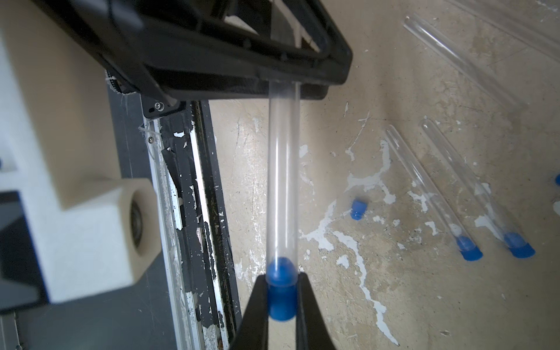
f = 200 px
| shallower of the blue stopper at 281,270 and the test tube at 471,253 | the blue stopper |
| the blue stopper at 281,270 physical width | 12 mm |
| straight-line distance the test tube at 471,253 to the blue stopper at 281,270 | 239 mm |
